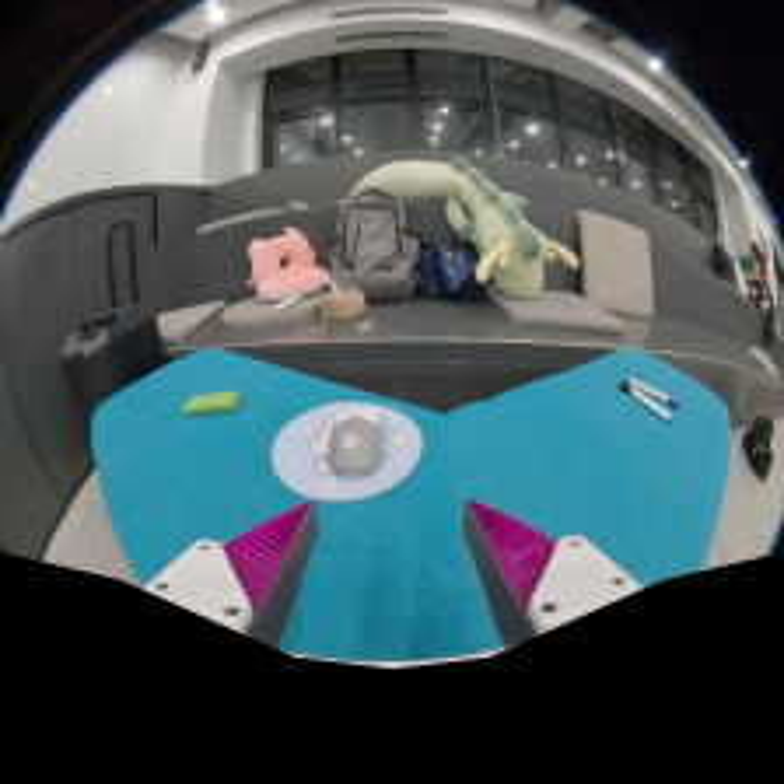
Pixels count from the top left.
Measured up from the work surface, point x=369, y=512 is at 0.0 centimeters.
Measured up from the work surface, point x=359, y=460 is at 2.6 centimeters.
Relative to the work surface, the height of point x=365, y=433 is 4.4 centimeters.
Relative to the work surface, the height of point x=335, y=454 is 3.2 centimeters.
